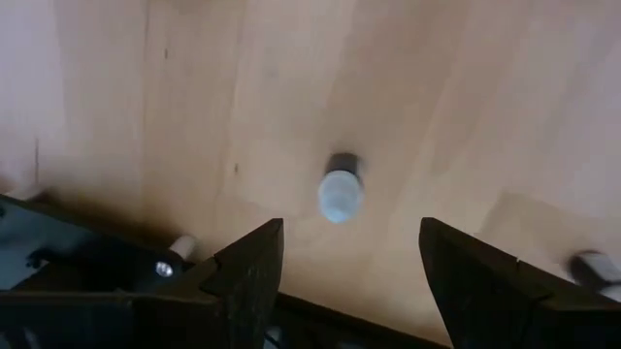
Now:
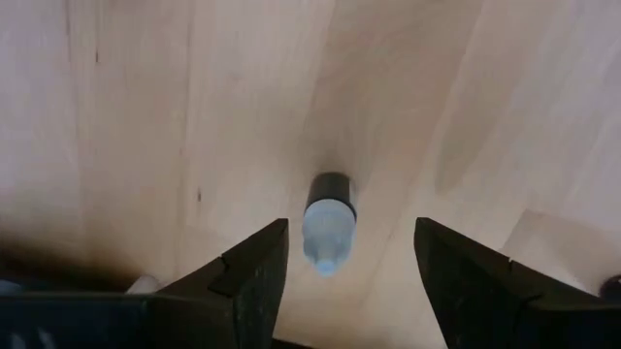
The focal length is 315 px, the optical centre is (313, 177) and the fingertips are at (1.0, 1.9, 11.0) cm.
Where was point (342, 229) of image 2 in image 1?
[351, 193]
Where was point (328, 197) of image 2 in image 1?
[341, 169]
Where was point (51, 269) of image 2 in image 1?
[111, 224]
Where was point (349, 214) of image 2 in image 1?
[356, 183]
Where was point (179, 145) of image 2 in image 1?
[223, 127]
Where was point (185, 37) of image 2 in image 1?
[236, 38]
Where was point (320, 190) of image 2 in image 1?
[334, 164]
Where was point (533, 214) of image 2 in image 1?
[510, 196]
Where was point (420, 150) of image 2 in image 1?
[416, 138]
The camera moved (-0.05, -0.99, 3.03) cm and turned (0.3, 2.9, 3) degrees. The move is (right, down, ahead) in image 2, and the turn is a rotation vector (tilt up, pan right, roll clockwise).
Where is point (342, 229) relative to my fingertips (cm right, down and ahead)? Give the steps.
In image 1: (351, 193)
Lens distortion: small
Without the rotation = (351, 193) rotated by (-0.3, -2.9, -3) degrees = (336, 193)
Shift in y = 193 - 229 = -36 px
Pixels from centre = 193 - 177 = 16 px
Depth = (focal length * move down - pixels from centre * move ahead) / shift = (315 * (-0.99) - 16 * 3.03) / (-36) = (-311.85 - 48.48) / (-36) = -360.33 / (-36) = 10.0 cm
Right of the camera = (x - centre x) * depth / focal length = (342 - 313) * 10.0 / 315 = 0.9 cm
Down from the camera = (y - centre y) * depth / focal length = (229 - 177) * 10.0 / 315 = 1.7 cm
From the fingertips = (right, down, depth) - fingertips = (0.9, 1.7, 10.0) - (1.0, 1.9, 11.0) = (-0.1, -0.2, -1.0) cm
Would the fingertips close on that exact spot? yes
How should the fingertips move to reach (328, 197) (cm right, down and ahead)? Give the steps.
In image 1: (341, 169)
Lens distortion: small
Without the rotation = (341, 169) rotated by (-0.3, -2.9, -3) degrees = (325, 170)
Shift in y = 170 - 197 = -27 px
Pixels from centre = 170 - 177 = -7 px
Depth = (focal length * move down - pixels from centre * move ahead) / shift = (315 * (-0.99) - (-7) * 3.03) / (-27) = (-311.85 - (-21.21)) / (-27) = -290.64 / (-27) = 10.8 cm
Right of the camera = (x - centre x) * depth / focal length = (328 - 313) * 10.8 / 315 = 0.5 cm
Down from the camera = (y - centre y) * depth / focal length = (197 - 177) * 10.8 / 315 = 0.7 cm
From the fingertips = (right, down, depth) - fingertips = (0.5, 0.7, 10.8) - (1.0, 1.9, 11.0) = (-0.5, -1.2, -0.2) cm
Would the fingertips close on that exact spot? maybe
